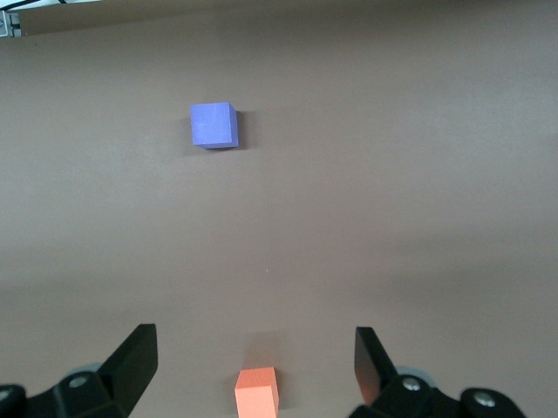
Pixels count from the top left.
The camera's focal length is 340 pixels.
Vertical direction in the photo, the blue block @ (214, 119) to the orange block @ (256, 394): down.
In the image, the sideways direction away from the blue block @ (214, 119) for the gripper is right.
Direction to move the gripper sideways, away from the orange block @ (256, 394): right.
